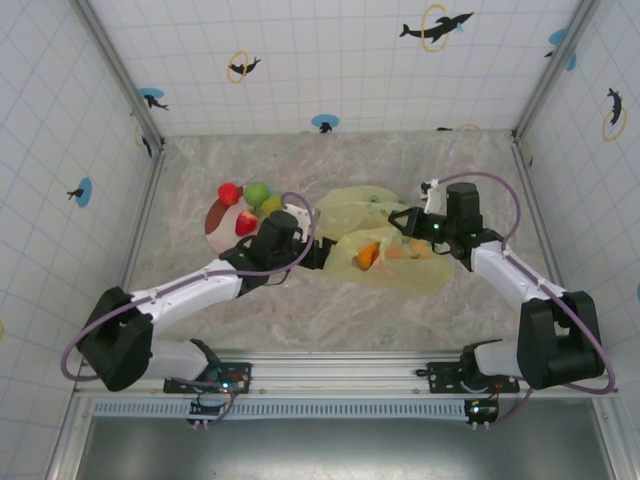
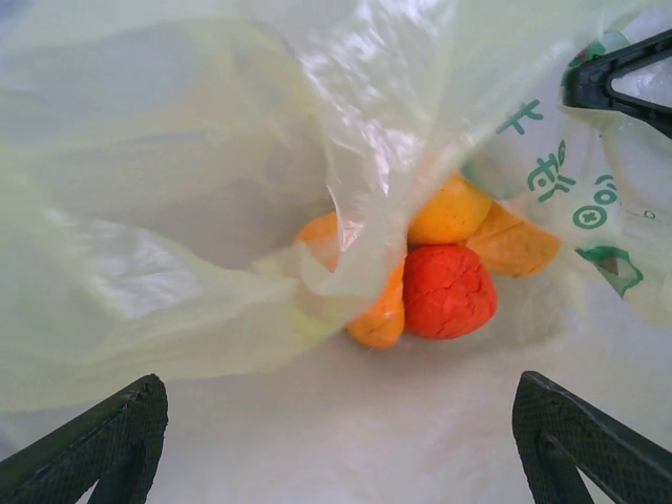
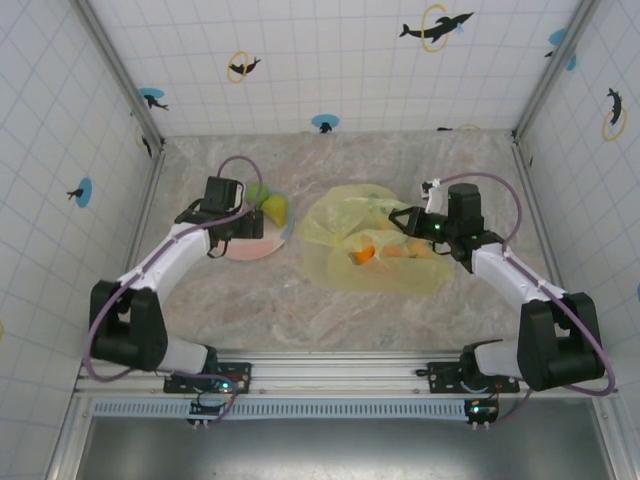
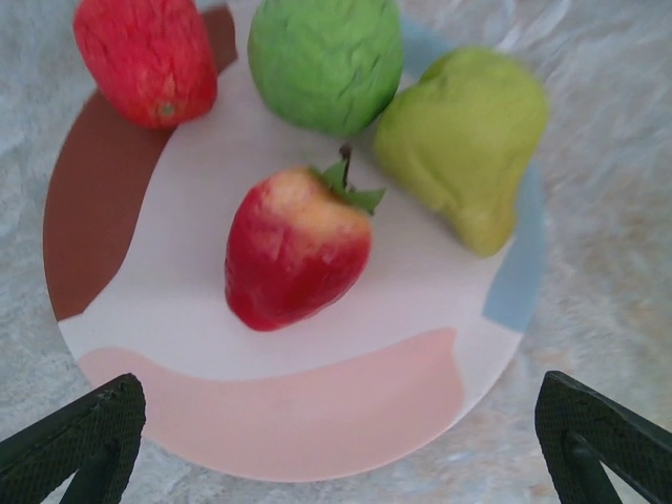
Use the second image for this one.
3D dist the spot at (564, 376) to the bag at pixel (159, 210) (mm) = 317
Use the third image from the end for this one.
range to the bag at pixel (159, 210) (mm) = 237
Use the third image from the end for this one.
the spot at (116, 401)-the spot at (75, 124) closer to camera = spot at (116, 401)
